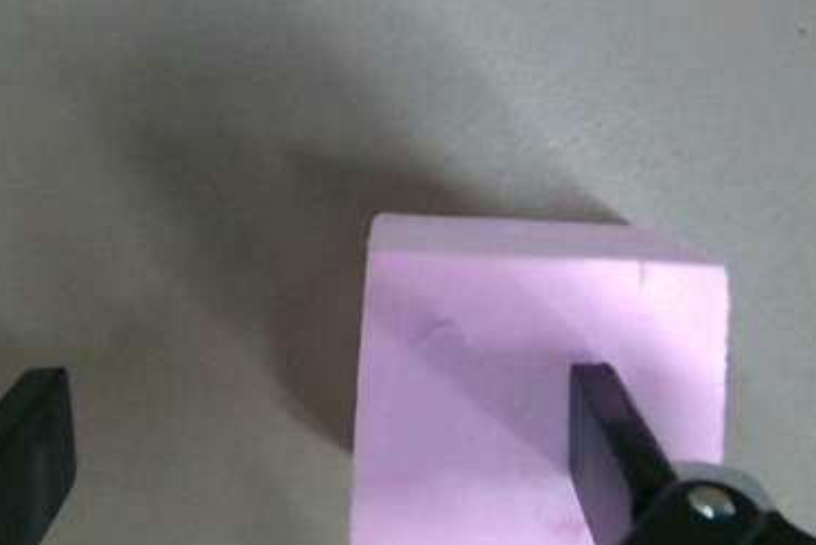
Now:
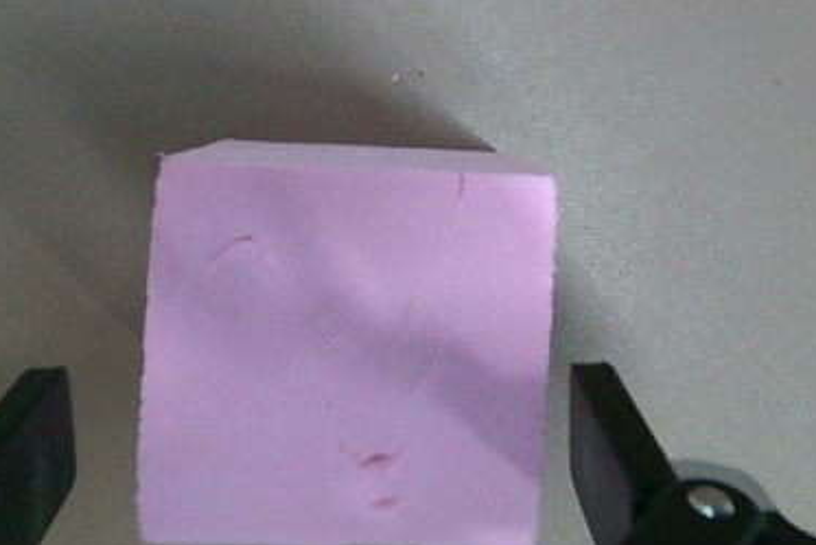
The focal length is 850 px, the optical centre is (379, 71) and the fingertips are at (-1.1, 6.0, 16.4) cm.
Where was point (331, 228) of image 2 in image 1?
[523, 314]
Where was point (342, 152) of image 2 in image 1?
[504, 229]
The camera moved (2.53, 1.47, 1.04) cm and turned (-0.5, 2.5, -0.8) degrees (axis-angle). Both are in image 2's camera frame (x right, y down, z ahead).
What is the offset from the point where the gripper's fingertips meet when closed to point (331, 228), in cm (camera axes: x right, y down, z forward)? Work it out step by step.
Same point in image 1: (523, 314)
Lens distortion: small
With the camera's turn undone = (523, 314) rotated by (0.5, -2.5, 0.8) degrees = (481, 306)
Parallax in x = 481 − 331 = 150 px
Pixels from centre = 481 − 379 = 102 px
Depth = (focal length × move right − pixels from centre × move ahead) / parallax = (850 × 2.53 − 102 × 1.04) / 150 = (2150.5 − 106.08) / 150 = 2044.42 / 150 = 13.6 cm
Right of the camera = (x − centre x) × depth / focal length = (331 − 379) × 13.6 / 850 = -0.8 cm
Down from the camera = (y − centre y) × depth / focal length = (228 − 71) × 13.6 / 850 = 2.5 cm
From the fingertips = (right, down, depth) − fingertips = (-0.8, 2.5, 13.6) − (-1.1, 6.0, 16.4) = (0.3, -3.5, -2.8) cm
Would the fingertips close on that exact spot? no
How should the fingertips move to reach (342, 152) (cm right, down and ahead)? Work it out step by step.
Same point in image 1: (504, 229)
Lens distortion: small
With the camera's turn undone = (504, 229) rotated by (0.5, -2.5, 0.8) degrees = (464, 222)
Parallax in x = 464 − 342 = 122 px
Pixels from centre = 464 − 379 = 85 px
Depth = (focal length × move right − pixels from centre × move ahead) / parallax = (850 × 2.53 − 85 × 1.04) / 122 = (2150.5 − 88.4) / 122 = 2062.1 / 122 = 16.9 cm
Right of the camera = (x − centre x) × depth / focal length = (342 − 379) × 16.9 / 850 = -0.7 cm
Down from the camera = (y − centre y) × depth / focal length = (152 − 71) × 16.9 / 850 = 1.6 cm
From the fingertips = (right, down, depth) − fingertips = (-0.7, 1.6, 16.9) − (-1.1, 6.0, 16.4) = (0.4, -4.4, 0.5) cm
Would the fingertips close on that exact spot? no
